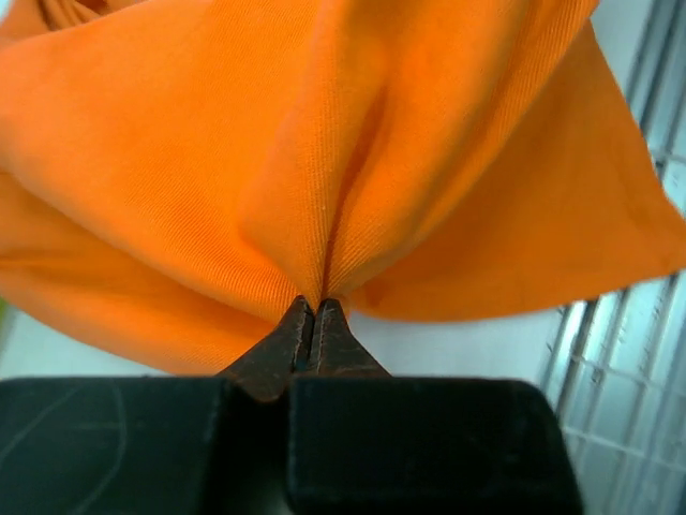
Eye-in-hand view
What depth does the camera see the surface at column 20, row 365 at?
35.7 cm
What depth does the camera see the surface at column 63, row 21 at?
30.7 cm
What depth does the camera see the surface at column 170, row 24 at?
22.7 cm
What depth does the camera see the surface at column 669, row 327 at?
30.8 cm
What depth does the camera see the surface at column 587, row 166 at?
30.9 cm
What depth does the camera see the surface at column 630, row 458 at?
30.4 cm
